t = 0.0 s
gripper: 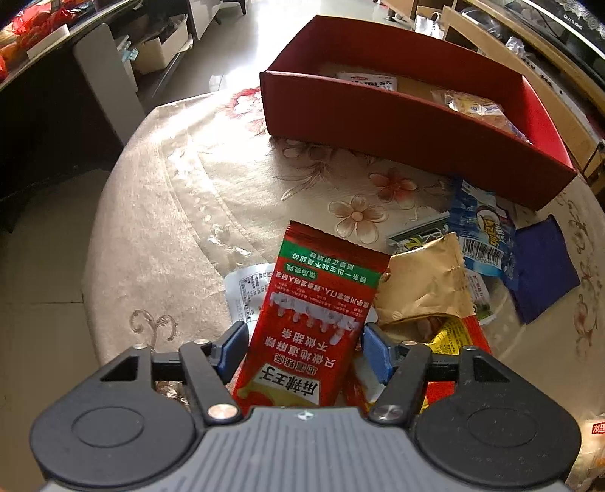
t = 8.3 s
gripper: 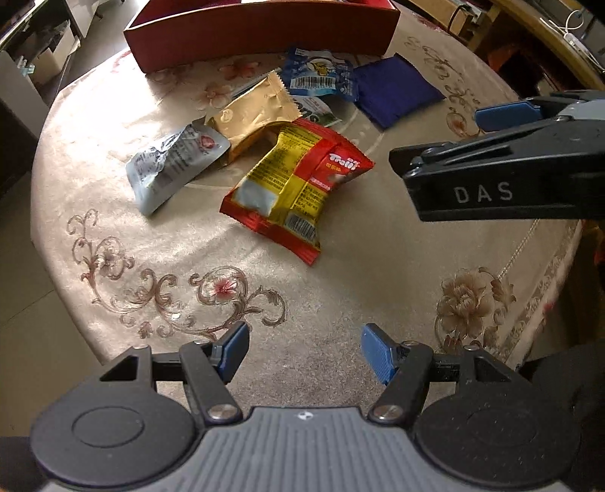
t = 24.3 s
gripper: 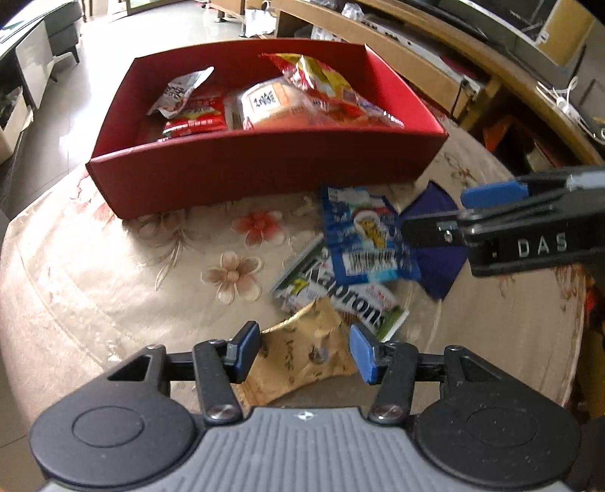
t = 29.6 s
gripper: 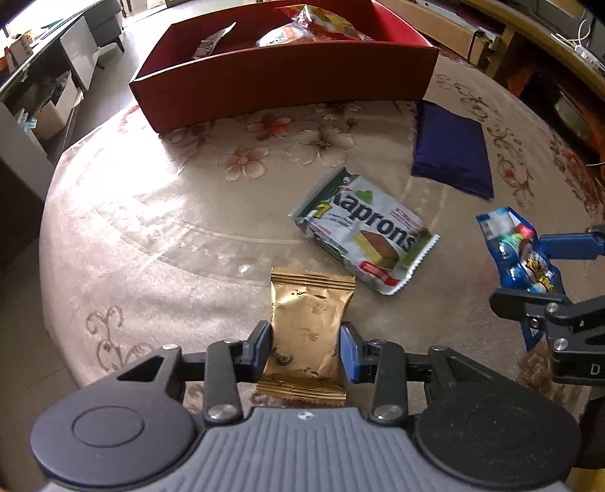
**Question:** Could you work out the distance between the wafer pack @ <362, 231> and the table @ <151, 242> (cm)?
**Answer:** 15.3 cm

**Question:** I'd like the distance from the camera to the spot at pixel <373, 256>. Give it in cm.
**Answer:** 16.5 cm

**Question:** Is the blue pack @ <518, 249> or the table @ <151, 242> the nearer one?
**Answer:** The blue pack

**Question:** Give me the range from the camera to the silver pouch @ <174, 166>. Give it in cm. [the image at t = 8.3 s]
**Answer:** 19.1 cm

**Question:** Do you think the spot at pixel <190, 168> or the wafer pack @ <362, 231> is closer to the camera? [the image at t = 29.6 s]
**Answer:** The wafer pack @ <362, 231>

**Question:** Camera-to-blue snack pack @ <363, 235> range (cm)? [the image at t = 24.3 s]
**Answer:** 20.3 cm

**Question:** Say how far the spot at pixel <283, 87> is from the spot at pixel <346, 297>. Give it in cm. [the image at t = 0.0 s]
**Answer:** 15.9 cm

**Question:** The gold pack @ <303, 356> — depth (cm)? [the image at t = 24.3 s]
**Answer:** 14.4 cm

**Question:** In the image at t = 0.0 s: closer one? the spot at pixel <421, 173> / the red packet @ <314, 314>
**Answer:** The red packet @ <314, 314>

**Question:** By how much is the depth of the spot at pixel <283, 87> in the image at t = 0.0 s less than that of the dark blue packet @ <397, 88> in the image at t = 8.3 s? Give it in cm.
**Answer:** 4.9 cm

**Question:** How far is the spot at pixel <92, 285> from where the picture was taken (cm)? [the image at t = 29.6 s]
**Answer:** 17.7 cm

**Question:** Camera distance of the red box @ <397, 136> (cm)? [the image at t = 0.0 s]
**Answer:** 19.8 cm

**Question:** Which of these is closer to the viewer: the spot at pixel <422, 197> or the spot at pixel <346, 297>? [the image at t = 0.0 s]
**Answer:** The spot at pixel <346, 297>

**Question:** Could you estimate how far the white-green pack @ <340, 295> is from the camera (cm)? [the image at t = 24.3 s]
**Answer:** 18.3 cm

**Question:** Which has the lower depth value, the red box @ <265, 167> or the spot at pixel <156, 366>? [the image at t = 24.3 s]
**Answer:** The spot at pixel <156, 366>

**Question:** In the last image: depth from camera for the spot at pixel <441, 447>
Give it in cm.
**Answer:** 4.4 cm

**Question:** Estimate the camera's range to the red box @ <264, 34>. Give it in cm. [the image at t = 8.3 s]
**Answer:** 21.5 cm

